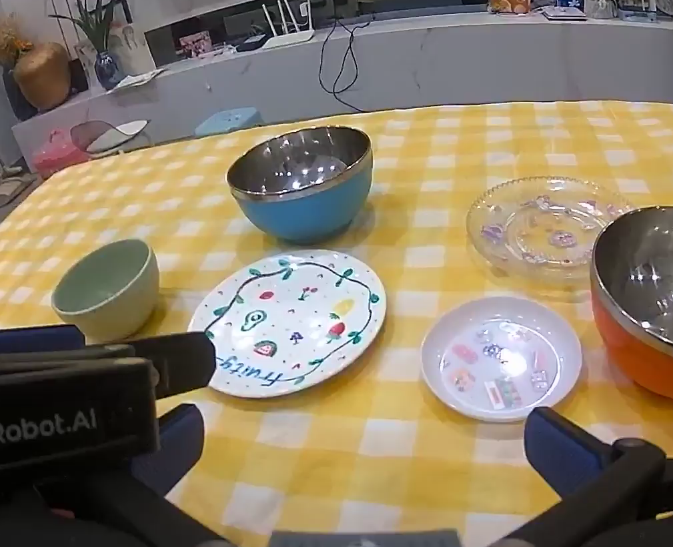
- How much distance separates the camera from pixel column 664, row 181? Use metres. A rough figure will do.
- 0.4 m
- what depth is pixel column 41, row 72 at
Use metres. A rough figure will do.
- 2.0 m
- How far does pixel column 657, row 87 lie from the point of view of this shot? Use metres. A rough figure will do.
- 1.4 m
- Find the real distance, not the image one, between pixel column 664, row 181 and pixel column 657, row 87. Use metres. A rough figure will do.
- 1.5 m
- quick q: pixel column 118, row 265 under 0.8 m from the cam? (Y/N)
- Y
- How far is pixel column 477, row 23 from me, looking through this camera? Use metres. A rough figure will do.
- 1.5 m
- Along the viewing direction, how far away is pixel column 372, row 85? Use metres. A rough figure will do.
- 1.7 m
- Looking at this photo, what's the depth of pixel column 387, row 250? Use metres. A rough figure will do.
- 0.4 m
